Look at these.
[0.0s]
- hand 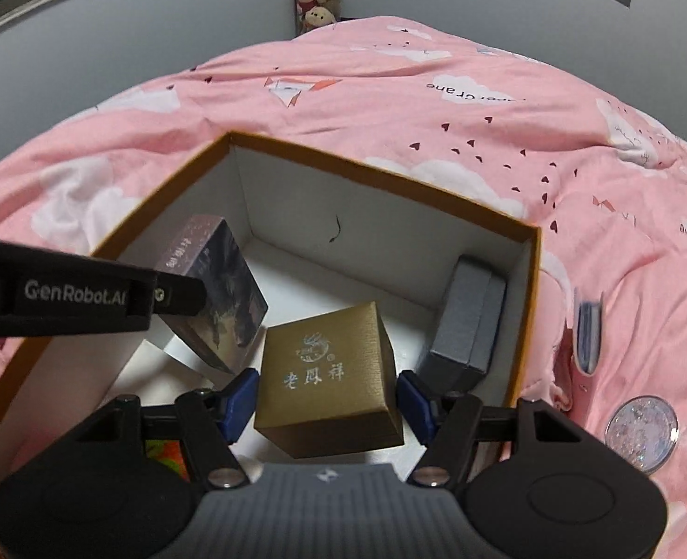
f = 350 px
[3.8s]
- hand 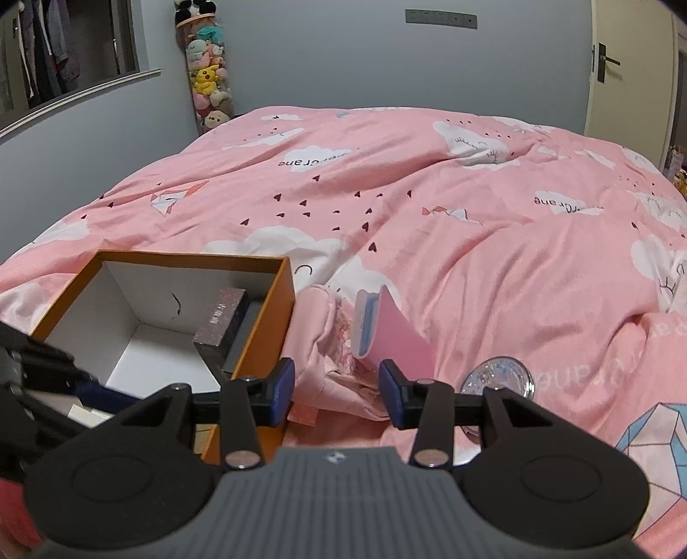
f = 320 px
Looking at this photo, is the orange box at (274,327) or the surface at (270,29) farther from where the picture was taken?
surface at (270,29)

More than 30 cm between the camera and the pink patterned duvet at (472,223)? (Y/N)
Y.

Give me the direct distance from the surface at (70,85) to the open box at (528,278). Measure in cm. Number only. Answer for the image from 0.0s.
147.4

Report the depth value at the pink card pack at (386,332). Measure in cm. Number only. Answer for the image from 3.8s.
23.3

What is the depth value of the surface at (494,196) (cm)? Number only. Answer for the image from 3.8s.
52.6

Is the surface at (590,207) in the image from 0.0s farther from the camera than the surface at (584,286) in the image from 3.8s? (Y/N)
Y.

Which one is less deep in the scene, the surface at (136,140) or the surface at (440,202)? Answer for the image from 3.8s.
surface at (440,202)

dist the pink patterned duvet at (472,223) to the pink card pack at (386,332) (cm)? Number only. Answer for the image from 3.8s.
23.2

